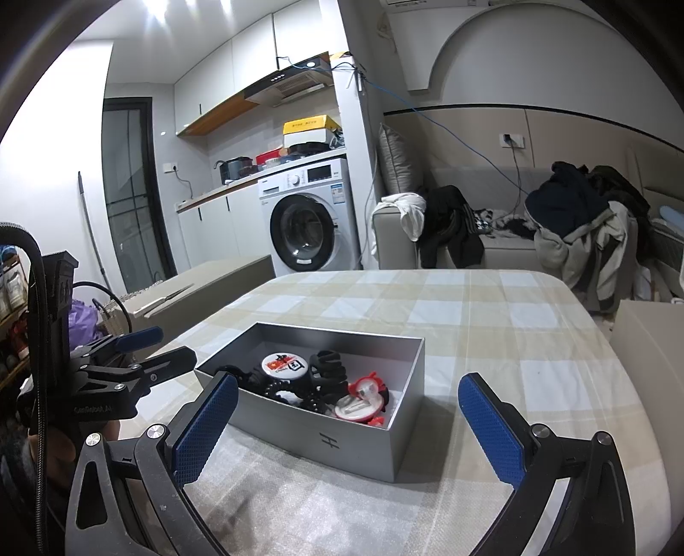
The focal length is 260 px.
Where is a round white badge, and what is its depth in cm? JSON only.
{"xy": [278, 365], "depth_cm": 22.9}
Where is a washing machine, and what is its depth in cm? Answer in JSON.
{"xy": [310, 220], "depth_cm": 153.3}
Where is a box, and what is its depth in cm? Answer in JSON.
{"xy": [367, 450], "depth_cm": 14.0}
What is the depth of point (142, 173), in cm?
162.8
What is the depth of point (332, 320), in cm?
40.5
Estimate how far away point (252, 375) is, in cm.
21.5
